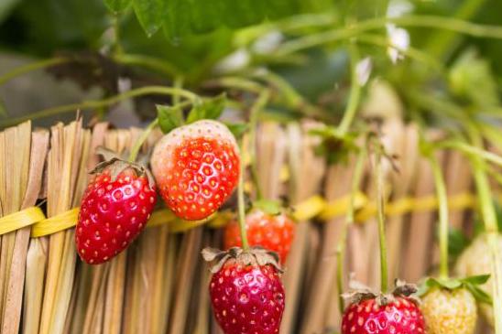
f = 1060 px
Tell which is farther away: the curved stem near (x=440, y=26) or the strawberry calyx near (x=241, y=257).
The curved stem.

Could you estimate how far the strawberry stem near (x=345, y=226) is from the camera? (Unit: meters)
0.368 meters.

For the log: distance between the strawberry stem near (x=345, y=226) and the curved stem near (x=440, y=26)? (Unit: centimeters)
12.6 centimeters.

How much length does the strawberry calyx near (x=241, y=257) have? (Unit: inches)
1.0 inches.

